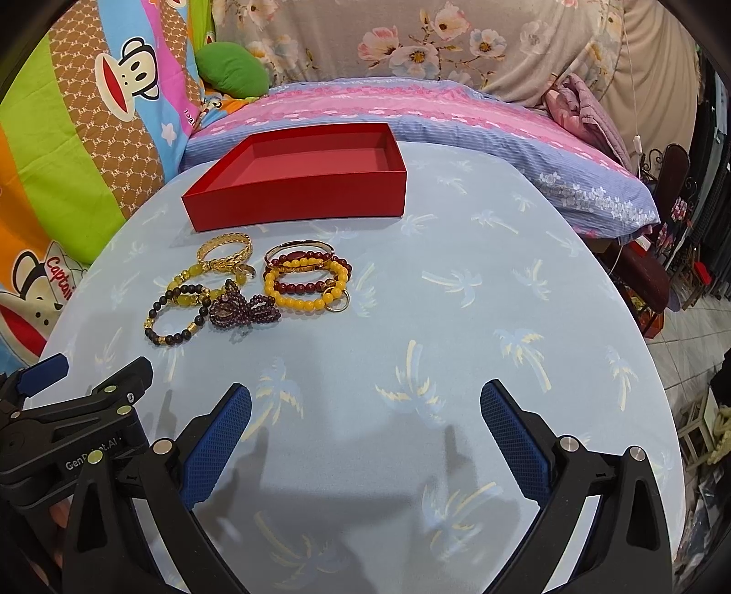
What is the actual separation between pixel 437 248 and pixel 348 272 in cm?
8.6

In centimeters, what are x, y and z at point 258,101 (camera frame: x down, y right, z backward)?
(-73.0, -38.3, -75.4)

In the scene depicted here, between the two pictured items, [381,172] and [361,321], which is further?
[381,172]

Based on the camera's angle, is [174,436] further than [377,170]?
No

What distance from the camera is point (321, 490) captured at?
12.5 cm

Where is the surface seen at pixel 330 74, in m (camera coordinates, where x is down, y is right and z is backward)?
(-1.043, -0.165, -0.940)

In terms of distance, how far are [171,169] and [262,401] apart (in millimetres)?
568

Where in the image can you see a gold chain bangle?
[225, 250]

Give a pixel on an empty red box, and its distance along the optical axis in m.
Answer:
(297, 192), 0.253 m

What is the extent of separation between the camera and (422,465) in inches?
5.26

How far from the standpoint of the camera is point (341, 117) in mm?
493

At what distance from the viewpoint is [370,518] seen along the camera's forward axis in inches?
4.54

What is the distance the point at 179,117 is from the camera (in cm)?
43.4

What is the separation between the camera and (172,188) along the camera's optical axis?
1.287 ft

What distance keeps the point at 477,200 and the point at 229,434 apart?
34.2cm

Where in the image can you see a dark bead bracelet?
(176, 315)

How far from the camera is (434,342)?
0.609 feet

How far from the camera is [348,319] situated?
20.0 centimetres

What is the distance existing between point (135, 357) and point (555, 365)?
0.328 metres

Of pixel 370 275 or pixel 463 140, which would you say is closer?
pixel 370 275

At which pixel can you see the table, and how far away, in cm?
(457, 320), 19.7 cm
